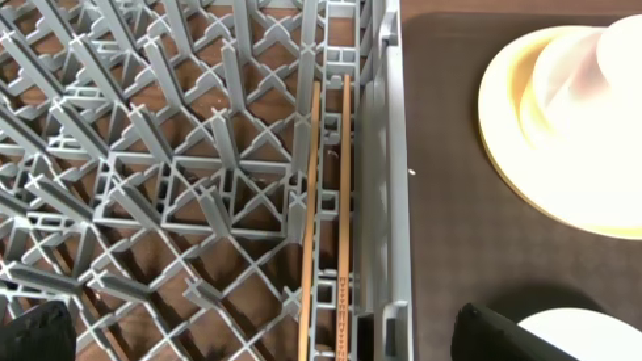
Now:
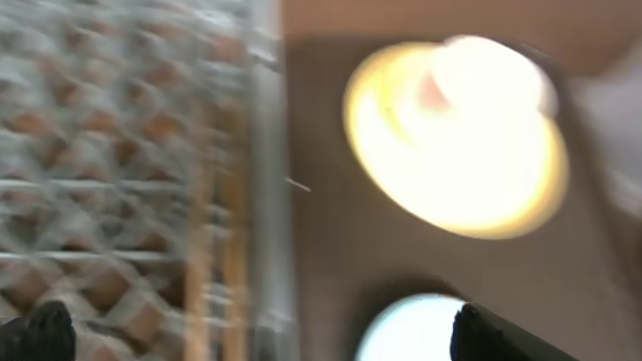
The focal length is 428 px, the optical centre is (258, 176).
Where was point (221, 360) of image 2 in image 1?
[331, 345]
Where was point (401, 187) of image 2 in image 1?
[532, 179]
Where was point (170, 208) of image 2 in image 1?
[281, 187]
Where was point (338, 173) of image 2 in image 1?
[458, 162]
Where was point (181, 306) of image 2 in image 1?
[290, 285]
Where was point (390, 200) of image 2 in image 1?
[518, 193]
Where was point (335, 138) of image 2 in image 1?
[457, 124]
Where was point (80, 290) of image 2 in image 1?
[195, 261]
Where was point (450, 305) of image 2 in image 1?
[592, 314]
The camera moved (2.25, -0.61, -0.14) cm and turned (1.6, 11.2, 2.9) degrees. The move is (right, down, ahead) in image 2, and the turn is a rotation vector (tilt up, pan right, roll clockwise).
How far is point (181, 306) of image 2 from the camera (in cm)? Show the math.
Same point in image 1: (290, 285)
Lens distortion: small
With the camera's turn undone = (290, 285) rotated by (-1.6, -11.2, -2.9) degrees = (212, 299)
Parallax in x = 212 - 181 = 31 px
Pixels from centre = 212 - 258 = -46 px
Depth = (focal length * move right - pixels from centre * move ahead) / parallax = (428 * 2.25 - (-46) * (-0.14)) / 31 = (963 - 6.44) / 31 = 956.56 / 31 = 30.9 cm
